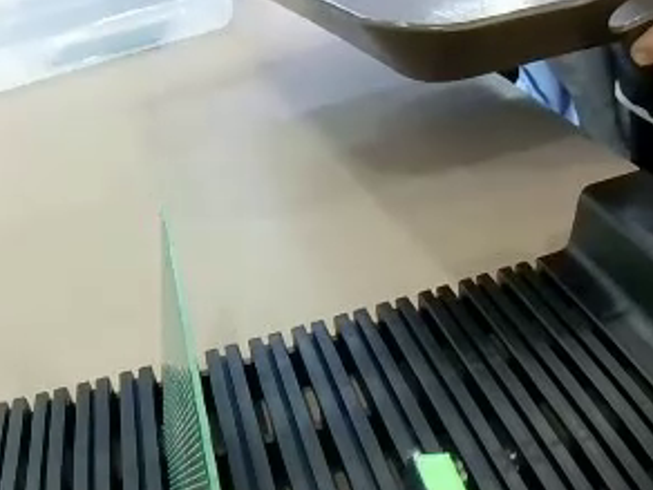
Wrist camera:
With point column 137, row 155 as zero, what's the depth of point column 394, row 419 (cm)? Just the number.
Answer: -28.2
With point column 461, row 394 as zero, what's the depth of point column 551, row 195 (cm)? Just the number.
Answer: 14.0
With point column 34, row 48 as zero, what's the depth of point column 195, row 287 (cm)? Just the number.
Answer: -37.5
